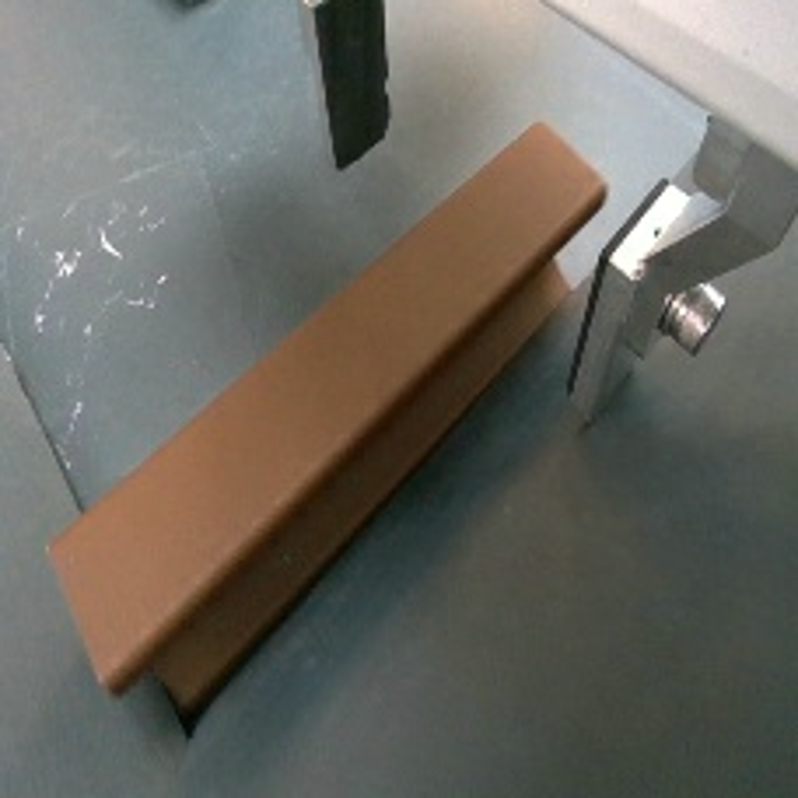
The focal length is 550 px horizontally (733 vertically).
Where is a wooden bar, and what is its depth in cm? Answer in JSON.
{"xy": [201, 551], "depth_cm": 11.8}
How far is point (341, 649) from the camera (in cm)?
12.2
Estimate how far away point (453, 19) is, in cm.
26.2
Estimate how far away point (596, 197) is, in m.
0.155
